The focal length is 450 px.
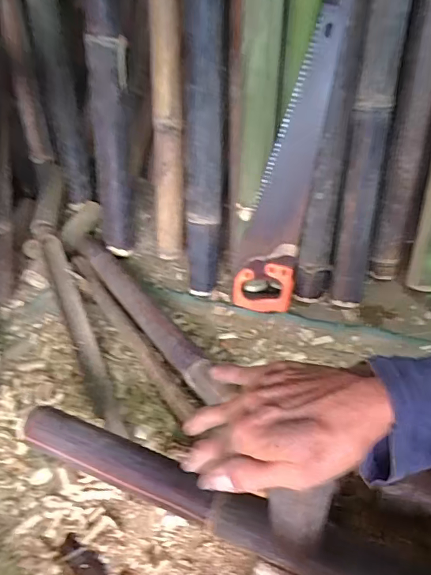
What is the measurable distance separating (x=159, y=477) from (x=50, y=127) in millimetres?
996

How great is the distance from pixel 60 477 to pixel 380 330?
60.6cm

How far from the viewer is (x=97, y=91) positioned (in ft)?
3.333

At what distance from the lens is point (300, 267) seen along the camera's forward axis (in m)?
0.859

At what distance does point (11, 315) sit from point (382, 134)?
33.12 inches

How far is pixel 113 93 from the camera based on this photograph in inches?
39.65

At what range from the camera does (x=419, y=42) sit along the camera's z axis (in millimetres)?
750

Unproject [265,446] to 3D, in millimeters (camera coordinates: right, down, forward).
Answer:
(34, 107, 288)

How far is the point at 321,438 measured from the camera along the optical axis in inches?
11.03

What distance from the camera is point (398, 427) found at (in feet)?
0.921

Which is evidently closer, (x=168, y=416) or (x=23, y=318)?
(x=168, y=416)

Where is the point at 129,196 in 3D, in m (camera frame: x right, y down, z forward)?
(-0.180, -0.187, 1.049)

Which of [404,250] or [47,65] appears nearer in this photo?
[404,250]

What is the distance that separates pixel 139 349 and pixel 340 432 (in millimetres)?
616

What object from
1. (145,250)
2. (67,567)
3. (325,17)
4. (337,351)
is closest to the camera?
(67,567)

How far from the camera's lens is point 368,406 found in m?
0.281

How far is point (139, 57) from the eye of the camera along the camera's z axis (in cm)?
124.1

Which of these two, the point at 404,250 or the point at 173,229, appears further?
the point at 173,229

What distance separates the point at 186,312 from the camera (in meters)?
0.944

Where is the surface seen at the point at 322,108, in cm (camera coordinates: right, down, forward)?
(18.0, -28.7, 77.4)

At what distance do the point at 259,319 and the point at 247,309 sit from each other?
35 mm

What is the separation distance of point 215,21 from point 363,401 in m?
0.729

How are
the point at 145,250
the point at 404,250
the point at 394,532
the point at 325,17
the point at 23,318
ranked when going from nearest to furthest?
the point at 394,532
the point at 325,17
the point at 404,250
the point at 23,318
the point at 145,250
